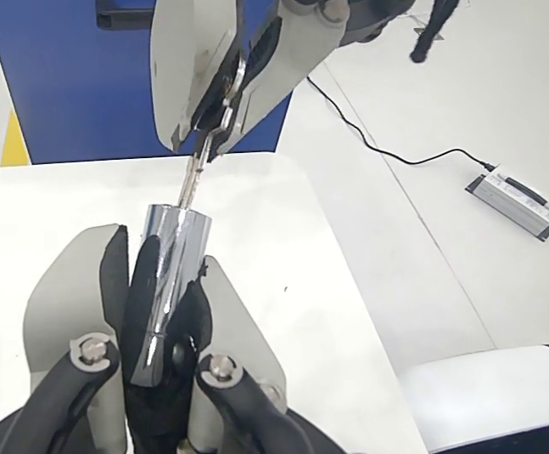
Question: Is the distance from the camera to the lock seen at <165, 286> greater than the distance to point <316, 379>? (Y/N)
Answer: N

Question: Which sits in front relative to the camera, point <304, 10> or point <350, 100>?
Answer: point <304, 10>

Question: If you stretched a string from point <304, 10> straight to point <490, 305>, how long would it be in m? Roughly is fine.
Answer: about 1.4 meters

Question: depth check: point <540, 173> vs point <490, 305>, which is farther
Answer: point <540, 173>

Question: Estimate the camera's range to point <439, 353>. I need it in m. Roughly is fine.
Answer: about 1.2 meters

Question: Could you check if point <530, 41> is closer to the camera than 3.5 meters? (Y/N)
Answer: Y

